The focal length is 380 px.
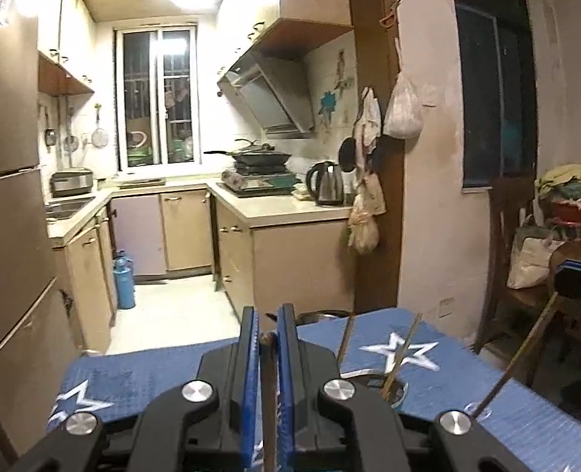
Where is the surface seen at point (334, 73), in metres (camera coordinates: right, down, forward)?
(0.243, -0.853, 1.837)

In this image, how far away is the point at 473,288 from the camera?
5.785 feet

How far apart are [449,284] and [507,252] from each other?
0.369 metres

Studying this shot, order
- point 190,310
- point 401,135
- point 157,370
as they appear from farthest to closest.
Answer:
point 190,310 > point 401,135 > point 157,370

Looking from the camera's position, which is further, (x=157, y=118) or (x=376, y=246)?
(x=157, y=118)

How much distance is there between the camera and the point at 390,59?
4.319 ft

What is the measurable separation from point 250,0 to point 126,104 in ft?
5.835

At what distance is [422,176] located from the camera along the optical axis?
4.852 ft

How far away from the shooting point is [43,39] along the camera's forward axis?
135.3cm

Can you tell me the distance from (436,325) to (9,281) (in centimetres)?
175.3

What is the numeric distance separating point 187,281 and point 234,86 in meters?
1.597

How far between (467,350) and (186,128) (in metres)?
3.181

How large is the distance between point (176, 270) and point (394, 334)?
251.1cm

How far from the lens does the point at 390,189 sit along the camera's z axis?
1498 millimetres

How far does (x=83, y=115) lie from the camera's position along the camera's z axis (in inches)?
109.08

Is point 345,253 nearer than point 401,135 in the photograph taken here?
No

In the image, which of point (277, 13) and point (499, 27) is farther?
point (499, 27)

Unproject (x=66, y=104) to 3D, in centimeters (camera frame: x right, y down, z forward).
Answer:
(-193.1, -113.7, 267.0)

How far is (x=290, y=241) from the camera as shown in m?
1.654

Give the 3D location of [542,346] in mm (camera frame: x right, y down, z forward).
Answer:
(1172, 510, 1384)

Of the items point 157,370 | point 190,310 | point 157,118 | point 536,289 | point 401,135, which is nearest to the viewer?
point 157,370

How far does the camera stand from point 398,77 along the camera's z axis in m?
1.329

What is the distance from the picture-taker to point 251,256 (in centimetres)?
164.4
